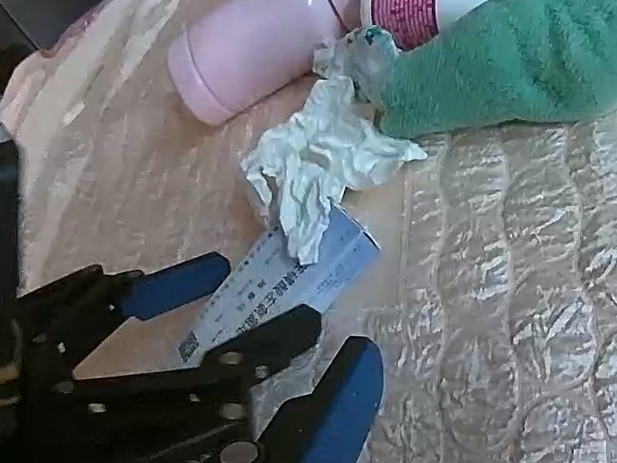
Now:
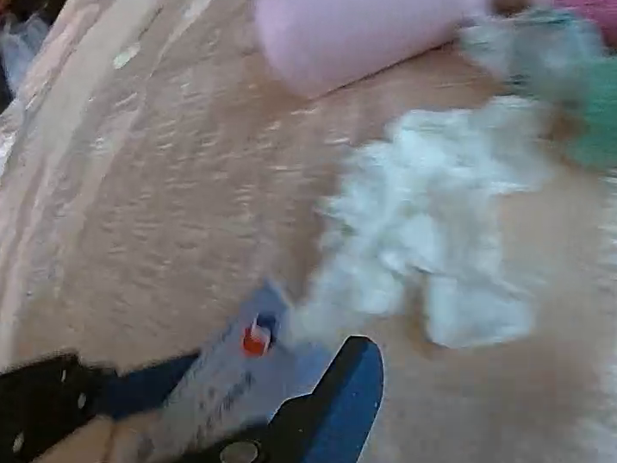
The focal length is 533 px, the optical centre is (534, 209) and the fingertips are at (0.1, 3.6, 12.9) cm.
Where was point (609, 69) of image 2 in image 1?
[397, 63]
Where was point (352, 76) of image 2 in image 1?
[247, 102]
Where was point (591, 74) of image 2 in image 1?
[387, 69]
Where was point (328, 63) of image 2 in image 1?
[227, 94]
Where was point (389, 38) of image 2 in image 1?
[270, 68]
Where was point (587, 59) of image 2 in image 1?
[389, 60]
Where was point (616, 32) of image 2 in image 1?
[416, 36]
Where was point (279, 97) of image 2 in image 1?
[194, 127]
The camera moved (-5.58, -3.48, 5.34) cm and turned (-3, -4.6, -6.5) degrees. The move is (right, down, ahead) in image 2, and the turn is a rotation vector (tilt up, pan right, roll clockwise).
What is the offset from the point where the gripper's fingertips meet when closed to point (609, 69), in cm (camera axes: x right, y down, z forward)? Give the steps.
Match in image 1: (397, 63)
Lens distortion: small
Corrected for the turn = (397, 63) rotated by (3, 4.6, 6.5) degrees = (459, 23)
Shift in x = 459 − 609 = -150 px
Pixels from centre = 459 − 534 = -75 px
Depth = (focal length × move right − pixels from centre × move ahead) ÷ shift = (533 × (-5.58) − (-75) × 5.34) ÷ (-150) = (-2974.14 − (-400.5)) ÷ (-150) = -2573.64 ÷ (-150) = 17.2 cm
Right of the camera = (x − centre x) × depth ÷ focal length = (609 − 534) × 17.2 ÷ 533 = 2.4 cm
Down from the camera = (y − centre y) × depth ÷ focal length = (69 − 209) × 17.2 ÷ 533 = -4.5 cm
From the fingertips = (right, down, depth) − fingertips = (2.4, -4.5, 17.2) − (0.1, 3.6, 12.9) = (2.3, -8.1, 4.3) cm
Between the fingers? no
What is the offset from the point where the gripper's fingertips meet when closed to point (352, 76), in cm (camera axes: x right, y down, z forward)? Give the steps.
Match in image 1: (247, 102)
Lens distortion: too large to triangulate
Estimated depth ≈ 24.7 cm
Right of the camera ≈ -9.0 cm
Down from the camera ≈ -6.6 cm
From the fingertips = (right, down, depth) − fingertips = (-9.0, -6.6, 24.7) − (0.1, 3.6, 12.9) = (-9.1, -10.2, 11.8) cm
Between the fingers? no
